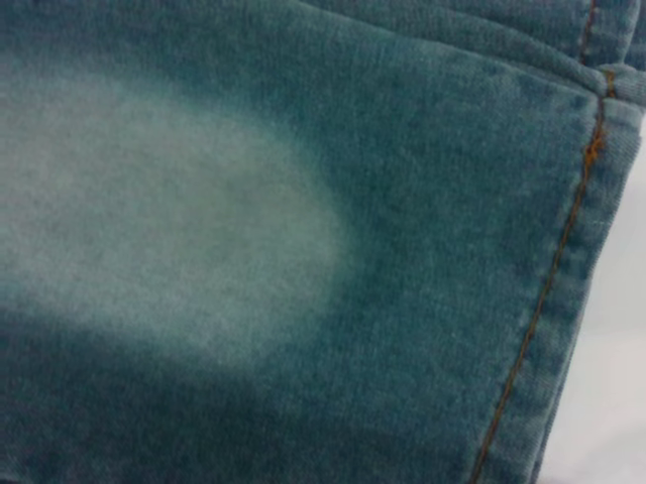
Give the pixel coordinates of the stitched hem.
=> (550, 292)
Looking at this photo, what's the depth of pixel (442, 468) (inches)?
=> 7.4
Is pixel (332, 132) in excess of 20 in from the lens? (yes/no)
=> No.
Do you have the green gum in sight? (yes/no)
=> No.
